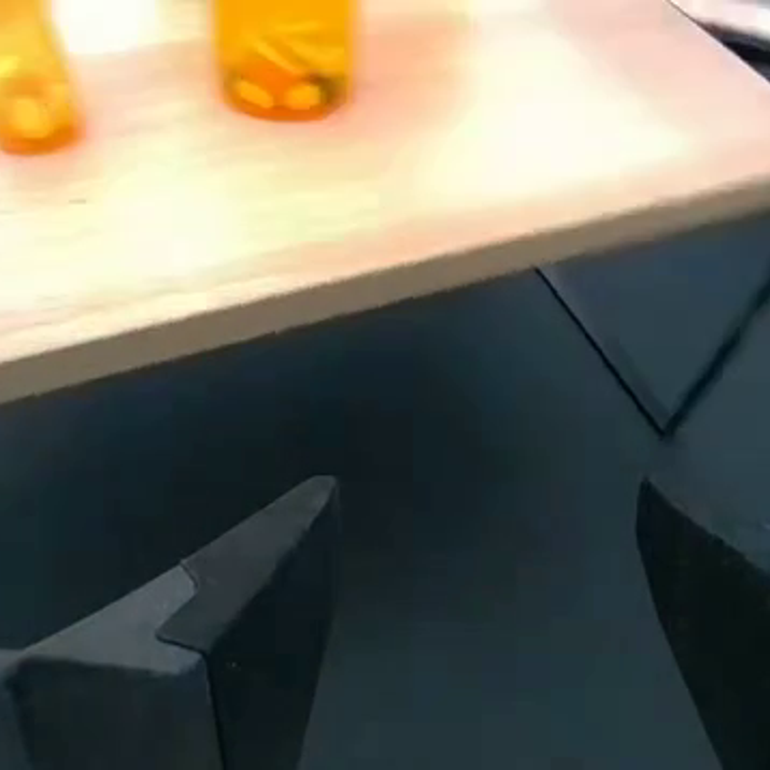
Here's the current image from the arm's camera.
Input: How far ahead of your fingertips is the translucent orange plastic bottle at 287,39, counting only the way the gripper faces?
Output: approximately 9.8 cm
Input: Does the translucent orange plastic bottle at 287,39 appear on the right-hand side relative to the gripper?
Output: nope
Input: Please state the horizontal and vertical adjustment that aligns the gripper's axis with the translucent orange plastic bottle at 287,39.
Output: 4.4 cm to the left / 8.0 cm up
